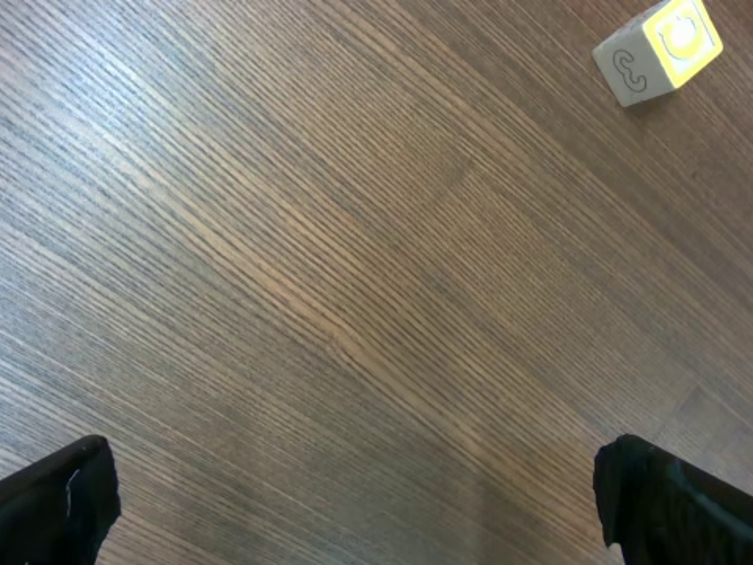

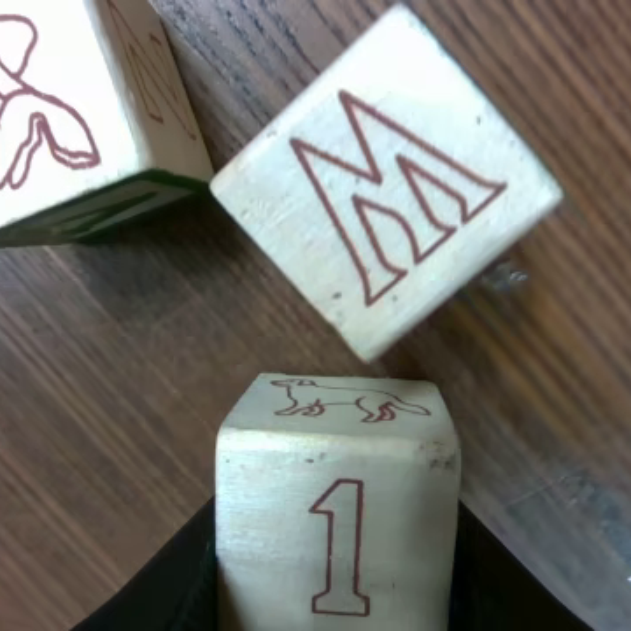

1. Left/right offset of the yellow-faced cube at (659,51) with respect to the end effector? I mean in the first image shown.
Best guess: 11.8 centimeters right.
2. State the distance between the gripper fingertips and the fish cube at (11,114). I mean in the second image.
About 7.5 centimeters from the fish cube at (11,114).
